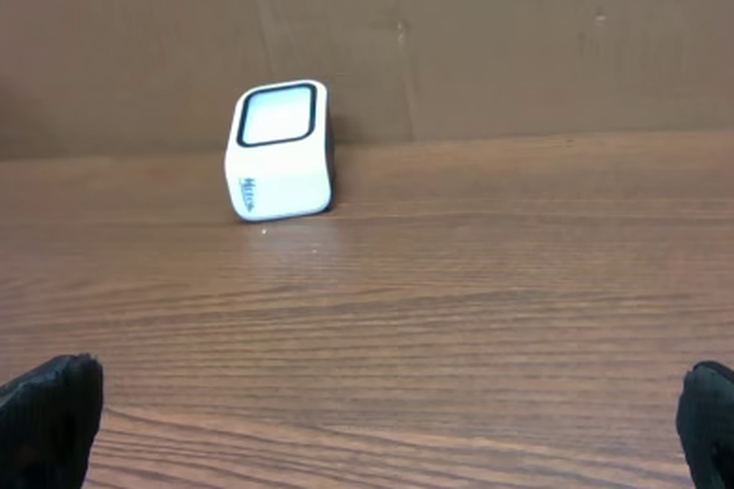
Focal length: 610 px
Moving forward 30 cm along where it's aimed, does the hand stay short of the scanner? Yes.
For alignment with the scanner, would you move the gripper left or right? Left.
